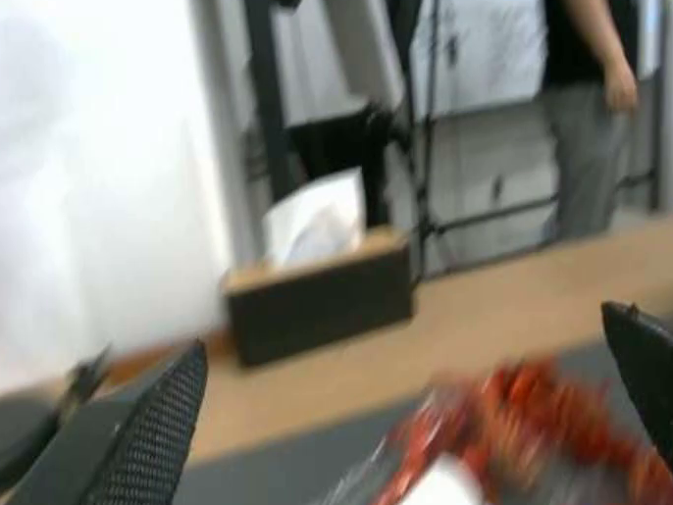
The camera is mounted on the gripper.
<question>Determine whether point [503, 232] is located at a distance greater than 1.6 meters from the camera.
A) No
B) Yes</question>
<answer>B</answer>
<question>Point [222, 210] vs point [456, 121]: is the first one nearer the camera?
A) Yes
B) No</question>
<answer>A</answer>
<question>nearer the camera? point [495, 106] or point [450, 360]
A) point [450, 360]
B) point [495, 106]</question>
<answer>A</answer>
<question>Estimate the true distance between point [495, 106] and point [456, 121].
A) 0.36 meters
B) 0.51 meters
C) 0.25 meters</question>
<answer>C</answer>
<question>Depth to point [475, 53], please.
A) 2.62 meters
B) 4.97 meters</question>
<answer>A</answer>
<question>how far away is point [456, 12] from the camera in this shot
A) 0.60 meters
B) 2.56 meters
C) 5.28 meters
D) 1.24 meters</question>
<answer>B</answer>
